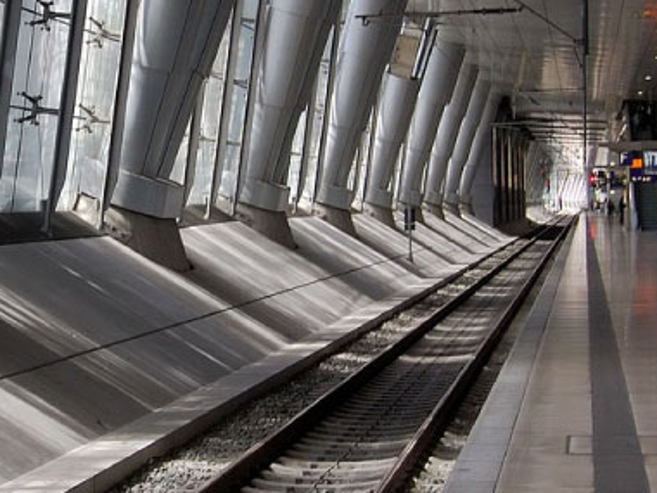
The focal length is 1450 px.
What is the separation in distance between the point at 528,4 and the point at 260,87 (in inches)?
524

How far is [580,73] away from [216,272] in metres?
36.2

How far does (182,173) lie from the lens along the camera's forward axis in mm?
29388

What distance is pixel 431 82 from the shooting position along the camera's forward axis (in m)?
53.1

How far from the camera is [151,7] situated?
70.7 feet

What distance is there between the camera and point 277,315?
23801 millimetres

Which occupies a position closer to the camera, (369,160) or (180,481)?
(180,481)

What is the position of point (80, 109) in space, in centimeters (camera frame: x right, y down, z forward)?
(-393, -216, 2276)

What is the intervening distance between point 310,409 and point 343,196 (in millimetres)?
24445

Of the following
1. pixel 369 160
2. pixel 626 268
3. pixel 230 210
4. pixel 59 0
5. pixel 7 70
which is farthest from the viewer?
pixel 369 160

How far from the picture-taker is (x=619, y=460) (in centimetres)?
1062

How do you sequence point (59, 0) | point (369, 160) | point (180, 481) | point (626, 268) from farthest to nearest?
point (369, 160), point (626, 268), point (59, 0), point (180, 481)

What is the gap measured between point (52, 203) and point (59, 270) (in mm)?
1518

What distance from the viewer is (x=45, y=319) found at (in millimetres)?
15825

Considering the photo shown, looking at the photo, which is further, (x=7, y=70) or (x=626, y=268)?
(x=626, y=268)

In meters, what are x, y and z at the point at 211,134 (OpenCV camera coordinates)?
(-2.43, -2.35, 30.31)

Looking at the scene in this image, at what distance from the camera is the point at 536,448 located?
37.3 ft

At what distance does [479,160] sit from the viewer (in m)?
77.7

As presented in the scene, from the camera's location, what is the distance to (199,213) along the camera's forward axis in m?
29.0

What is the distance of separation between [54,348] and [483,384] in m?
6.41

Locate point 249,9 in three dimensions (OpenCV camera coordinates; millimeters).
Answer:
(-1727, -5258, 32110)

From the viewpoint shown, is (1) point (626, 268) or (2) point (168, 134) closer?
(2) point (168, 134)

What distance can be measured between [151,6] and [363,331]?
6721 mm
